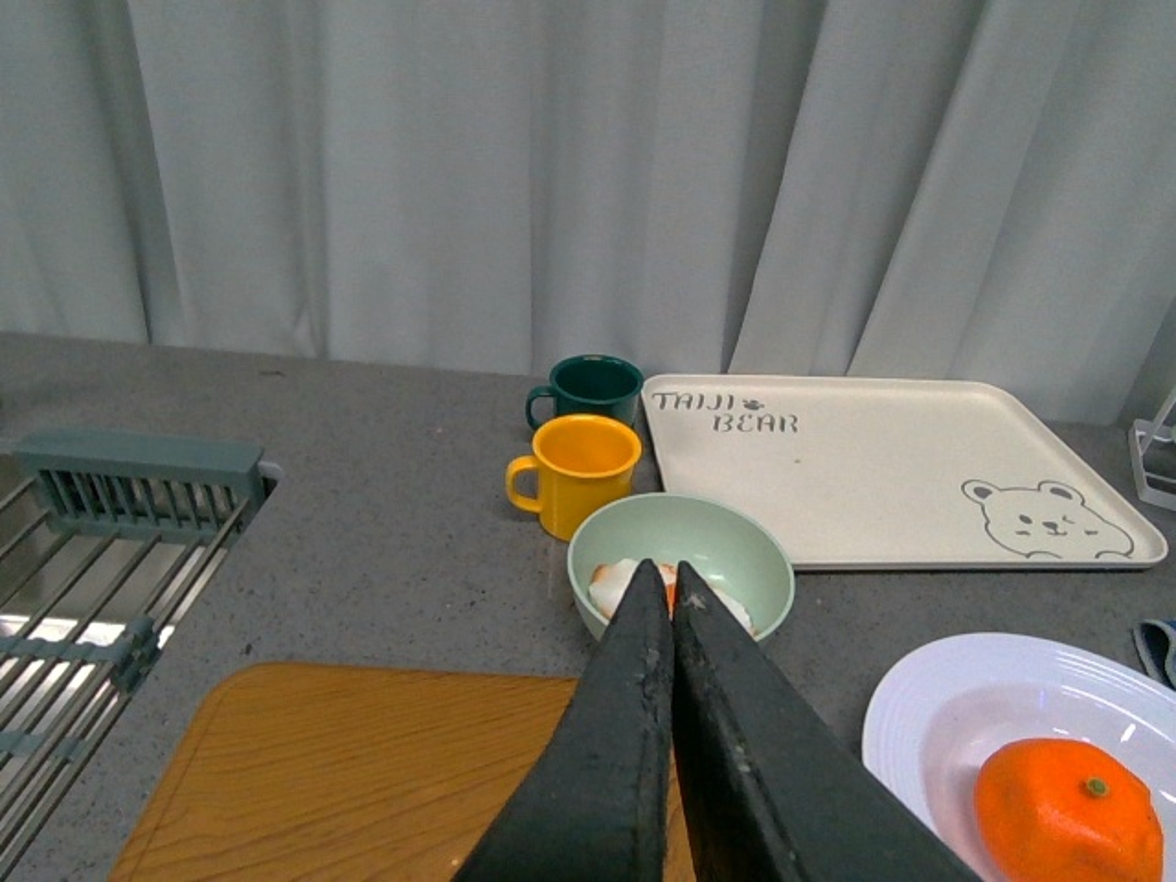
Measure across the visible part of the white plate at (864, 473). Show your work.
Real span: about 39.2 cm
Opposite edges: (660, 469), (1103, 480)
Span in the image = sqrt((1103 - 660)^2 + (480 - 469)^2) = 443 px
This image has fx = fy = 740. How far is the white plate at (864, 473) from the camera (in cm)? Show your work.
Distance = focal length * real span / span in the image = 740 * 39.2 / 443 = 65.5 cm
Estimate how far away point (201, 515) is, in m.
0.623
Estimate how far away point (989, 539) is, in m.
0.570
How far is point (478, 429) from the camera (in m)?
0.668
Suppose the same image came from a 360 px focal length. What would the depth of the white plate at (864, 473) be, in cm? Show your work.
Distance = focal length * real span / span in the image = 360 * 39.2 / 443 = 31.9 cm
